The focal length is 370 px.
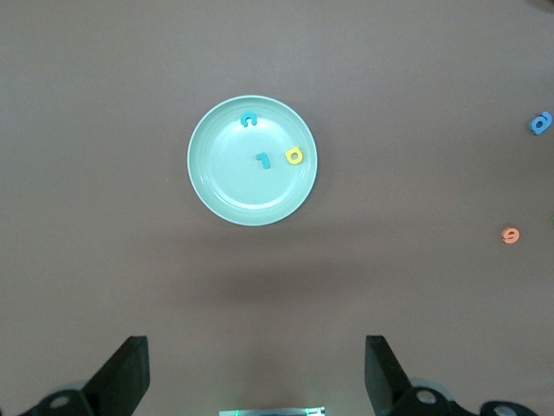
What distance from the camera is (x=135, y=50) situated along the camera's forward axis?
21.72 inches

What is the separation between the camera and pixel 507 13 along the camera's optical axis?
0.54 meters

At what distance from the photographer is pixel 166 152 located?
58.2 cm

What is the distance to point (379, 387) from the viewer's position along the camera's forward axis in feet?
0.42

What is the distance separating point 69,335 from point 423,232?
0.64 meters

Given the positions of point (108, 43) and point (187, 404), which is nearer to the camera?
point (108, 43)

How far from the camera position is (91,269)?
2.043 feet

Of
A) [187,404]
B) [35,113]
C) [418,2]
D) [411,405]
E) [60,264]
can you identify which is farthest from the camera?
[187,404]

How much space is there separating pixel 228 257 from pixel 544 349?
58.5 cm

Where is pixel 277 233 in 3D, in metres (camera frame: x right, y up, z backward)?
(0.002, -0.042, -0.608)

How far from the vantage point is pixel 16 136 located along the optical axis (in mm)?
579

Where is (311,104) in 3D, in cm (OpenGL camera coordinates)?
(5.3, 16.0, -56.6)

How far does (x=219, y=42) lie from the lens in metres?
0.55

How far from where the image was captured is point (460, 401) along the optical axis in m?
0.67

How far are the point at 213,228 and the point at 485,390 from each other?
22.62 inches

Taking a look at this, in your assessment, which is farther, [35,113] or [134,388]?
[35,113]

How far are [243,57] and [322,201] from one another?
0.25 m

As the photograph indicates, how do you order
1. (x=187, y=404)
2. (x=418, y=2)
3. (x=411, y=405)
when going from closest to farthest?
1. (x=411, y=405)
2. (x=418, y=2)
3. (x=187, y=404)

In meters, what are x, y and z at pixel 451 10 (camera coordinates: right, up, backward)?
(0.260, 0.294, -0.537)

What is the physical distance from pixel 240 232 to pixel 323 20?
35.2cm

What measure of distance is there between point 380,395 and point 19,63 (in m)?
0.67

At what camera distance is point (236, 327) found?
25.30 inches
